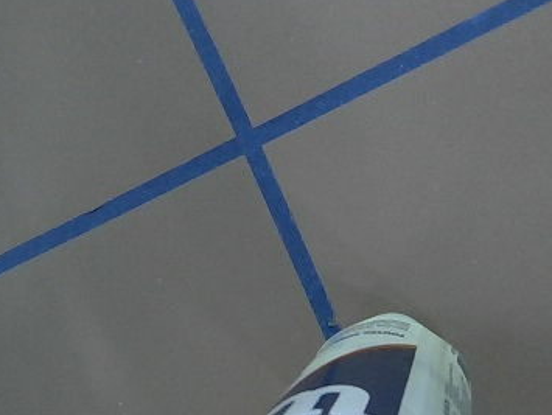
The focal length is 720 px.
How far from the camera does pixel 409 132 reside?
0.357 m

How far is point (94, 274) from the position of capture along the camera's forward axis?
1.290ft

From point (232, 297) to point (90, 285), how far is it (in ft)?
0.266

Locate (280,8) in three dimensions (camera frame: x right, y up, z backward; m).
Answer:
(0.002, 0.100, -0.370)

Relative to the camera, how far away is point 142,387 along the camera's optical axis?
1.274 ft

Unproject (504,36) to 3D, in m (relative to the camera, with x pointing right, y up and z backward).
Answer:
(0.108, 0.081, -0.348)

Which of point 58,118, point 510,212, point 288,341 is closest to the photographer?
point 510,212

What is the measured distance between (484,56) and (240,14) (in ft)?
0.405

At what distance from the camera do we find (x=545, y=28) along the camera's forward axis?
0.344m

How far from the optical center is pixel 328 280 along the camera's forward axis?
0.366m

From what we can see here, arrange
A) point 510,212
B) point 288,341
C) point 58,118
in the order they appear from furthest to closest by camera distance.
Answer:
point 58,118 > point 288,341 > point 510,212

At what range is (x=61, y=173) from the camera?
1.299 feet

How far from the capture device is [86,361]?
39.5 cm

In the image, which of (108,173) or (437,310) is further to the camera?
(108,173)

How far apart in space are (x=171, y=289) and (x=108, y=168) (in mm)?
75

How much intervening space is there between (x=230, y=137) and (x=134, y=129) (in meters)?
0.054

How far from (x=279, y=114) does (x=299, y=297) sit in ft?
0.311

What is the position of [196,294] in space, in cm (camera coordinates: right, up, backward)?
(-4.2, -4.7, -38.1)

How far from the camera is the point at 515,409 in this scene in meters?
0.348

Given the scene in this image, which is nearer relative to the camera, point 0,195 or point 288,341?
point 288,341

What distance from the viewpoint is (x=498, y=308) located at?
349 millimetres
